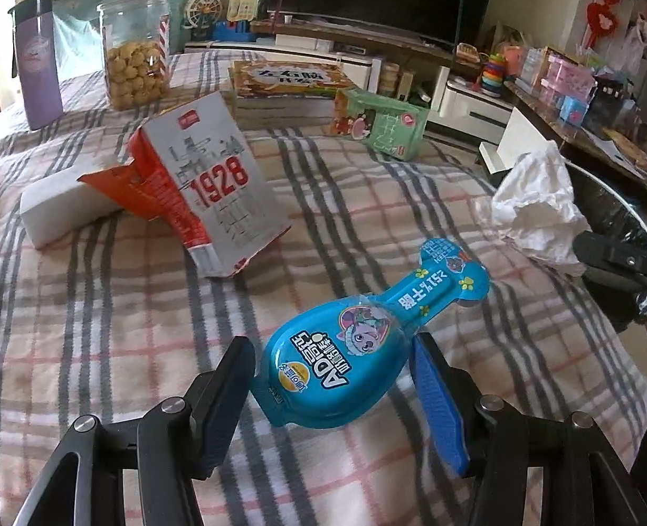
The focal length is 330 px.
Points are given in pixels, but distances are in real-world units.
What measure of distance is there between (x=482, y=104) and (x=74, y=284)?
177.5cm

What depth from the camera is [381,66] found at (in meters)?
1.455

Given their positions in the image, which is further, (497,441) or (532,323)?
(532,323)

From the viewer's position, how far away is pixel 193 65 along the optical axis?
0.468 meters

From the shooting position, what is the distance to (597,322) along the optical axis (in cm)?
17.2

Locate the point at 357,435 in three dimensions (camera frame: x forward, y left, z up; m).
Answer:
(0.122, -0.014, -0.072)

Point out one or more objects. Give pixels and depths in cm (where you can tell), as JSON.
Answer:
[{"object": "purple bottle", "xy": [35, 59]}, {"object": "green box", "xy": [381, 122], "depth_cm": 27.3}, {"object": "plaid table", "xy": [64, 318], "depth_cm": 13.7}, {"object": "blue plastic snack package", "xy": [355, 349], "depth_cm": 11.0}, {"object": "white block", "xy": [59, 208], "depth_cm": 15.4}, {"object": "cookie jar", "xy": [135, 49], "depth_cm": 28.6}]

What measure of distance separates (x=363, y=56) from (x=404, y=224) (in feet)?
5.413

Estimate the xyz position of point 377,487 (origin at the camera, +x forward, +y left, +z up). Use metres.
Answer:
(0.103, -0.020, -0.087)

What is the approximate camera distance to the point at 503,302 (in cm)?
17.8

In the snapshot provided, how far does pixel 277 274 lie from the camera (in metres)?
0.175

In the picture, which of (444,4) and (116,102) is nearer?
(116,102)

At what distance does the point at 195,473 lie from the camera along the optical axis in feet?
0.200

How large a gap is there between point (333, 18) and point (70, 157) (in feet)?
5.704

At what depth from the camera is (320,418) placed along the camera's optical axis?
10.0 centimetres

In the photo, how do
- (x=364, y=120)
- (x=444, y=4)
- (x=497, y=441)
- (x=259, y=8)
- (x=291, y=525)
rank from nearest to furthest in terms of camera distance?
(x=497, y=441) < (x=291, y=525) < (x=364, y=120) < (x=444, y=4) < (x=259, y=8)

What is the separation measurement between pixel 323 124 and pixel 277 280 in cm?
21.4

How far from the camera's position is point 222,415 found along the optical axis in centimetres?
8.0
